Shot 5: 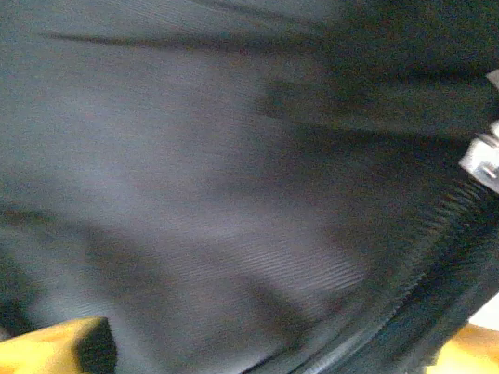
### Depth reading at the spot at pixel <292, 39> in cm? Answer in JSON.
{"answer_cm": 15.9}

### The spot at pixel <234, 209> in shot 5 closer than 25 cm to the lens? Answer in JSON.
{"answer": true}

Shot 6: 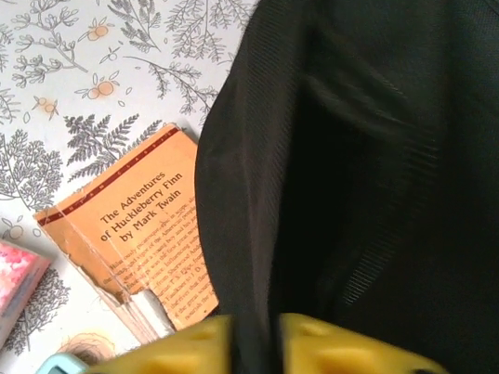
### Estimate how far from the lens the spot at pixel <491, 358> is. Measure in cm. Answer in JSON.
{"answer_cm": 14.7}

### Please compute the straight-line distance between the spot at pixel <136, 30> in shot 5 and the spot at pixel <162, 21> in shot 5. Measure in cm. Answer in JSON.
{"answer_cm": 1.6}

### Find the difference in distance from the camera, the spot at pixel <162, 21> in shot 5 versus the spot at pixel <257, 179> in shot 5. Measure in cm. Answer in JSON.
{"answer_cm": 2.4}

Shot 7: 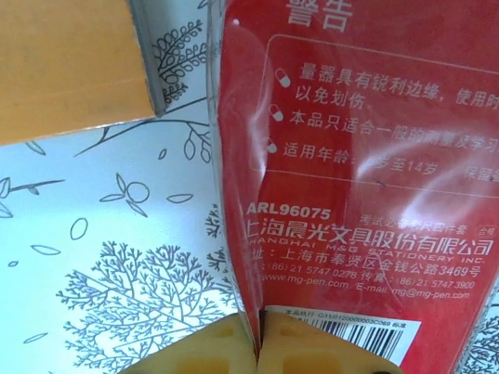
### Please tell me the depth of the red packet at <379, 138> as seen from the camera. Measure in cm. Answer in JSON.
{"answer_cm": 7.8}

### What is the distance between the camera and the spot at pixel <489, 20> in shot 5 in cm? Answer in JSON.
{"answer_cm": 12.8}

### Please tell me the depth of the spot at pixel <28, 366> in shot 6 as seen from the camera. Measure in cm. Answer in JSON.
{"answer_cm": 20.8}

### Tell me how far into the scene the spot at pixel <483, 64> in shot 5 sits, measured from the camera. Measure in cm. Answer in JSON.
{"answer_cm": 12.7}

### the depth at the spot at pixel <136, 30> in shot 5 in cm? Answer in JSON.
{"answer_cm": 18.9}

